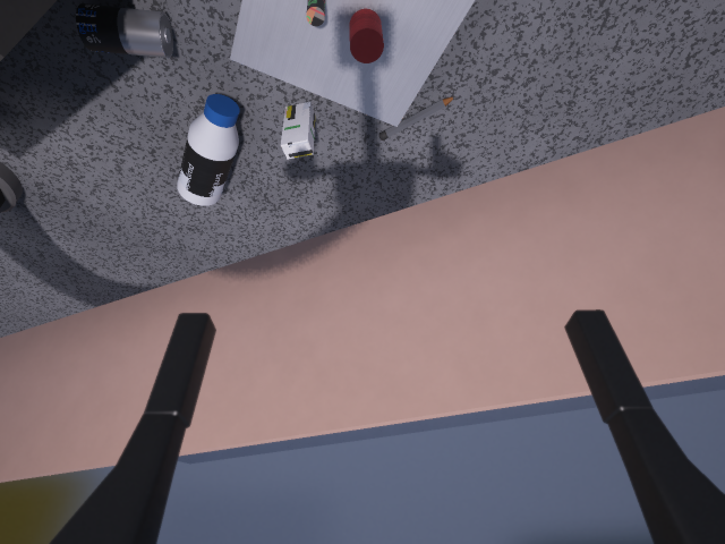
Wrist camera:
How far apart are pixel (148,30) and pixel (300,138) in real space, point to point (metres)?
0.140
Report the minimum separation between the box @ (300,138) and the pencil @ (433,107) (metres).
0.069
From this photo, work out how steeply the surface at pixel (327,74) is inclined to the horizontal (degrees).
0
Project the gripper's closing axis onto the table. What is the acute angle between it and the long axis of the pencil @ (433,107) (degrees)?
32
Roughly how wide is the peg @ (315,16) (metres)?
0.013
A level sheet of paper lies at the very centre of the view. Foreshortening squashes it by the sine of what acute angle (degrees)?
35
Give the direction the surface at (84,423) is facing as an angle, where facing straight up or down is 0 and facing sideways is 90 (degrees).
90
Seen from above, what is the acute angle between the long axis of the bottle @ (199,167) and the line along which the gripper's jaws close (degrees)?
62
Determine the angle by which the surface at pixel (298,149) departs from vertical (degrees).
89
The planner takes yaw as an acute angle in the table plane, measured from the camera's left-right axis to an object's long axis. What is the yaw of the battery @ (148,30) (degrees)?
7
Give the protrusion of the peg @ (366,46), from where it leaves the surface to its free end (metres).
0.033
